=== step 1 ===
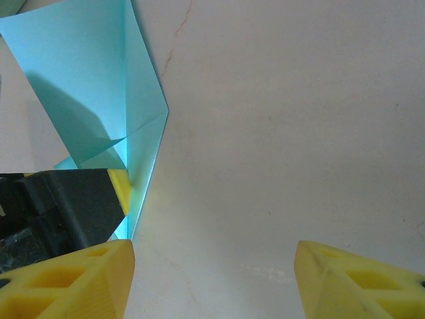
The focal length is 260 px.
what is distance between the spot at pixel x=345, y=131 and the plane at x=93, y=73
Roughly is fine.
Straight line: 193 millimetres.
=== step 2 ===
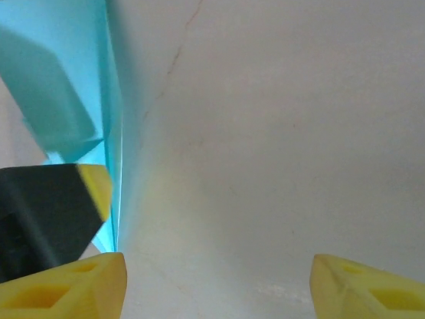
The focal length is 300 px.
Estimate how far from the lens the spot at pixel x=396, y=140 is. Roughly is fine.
Roughly 111 millimetres from the viewpoint.
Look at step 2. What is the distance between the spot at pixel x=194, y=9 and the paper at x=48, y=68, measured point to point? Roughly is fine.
About 100 millimetres apart.
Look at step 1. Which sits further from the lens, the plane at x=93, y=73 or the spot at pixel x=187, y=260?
The plane at x=93, y=73 sits farther back.
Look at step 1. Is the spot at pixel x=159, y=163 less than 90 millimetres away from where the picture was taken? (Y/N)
N
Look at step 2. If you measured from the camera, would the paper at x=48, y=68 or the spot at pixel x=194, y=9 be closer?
the spot at pixel x=194, y=9
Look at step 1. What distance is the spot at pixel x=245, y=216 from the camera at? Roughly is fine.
Somewhere near 150 millimetres.
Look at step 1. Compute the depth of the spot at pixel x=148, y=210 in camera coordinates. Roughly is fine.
Approximately 203 millimetres.
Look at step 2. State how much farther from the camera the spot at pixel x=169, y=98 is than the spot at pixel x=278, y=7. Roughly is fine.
Roughly 48 millimetres farther from the camera.
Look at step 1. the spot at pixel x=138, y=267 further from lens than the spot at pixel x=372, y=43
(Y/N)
Y
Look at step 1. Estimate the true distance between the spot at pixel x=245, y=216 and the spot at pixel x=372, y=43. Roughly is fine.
They're about 102 millimetres apart.
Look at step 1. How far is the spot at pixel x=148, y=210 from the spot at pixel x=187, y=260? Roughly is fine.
49 millimetres or so.
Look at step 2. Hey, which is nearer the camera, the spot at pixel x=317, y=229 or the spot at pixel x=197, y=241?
That's the spot at pixel x=317, y=229.
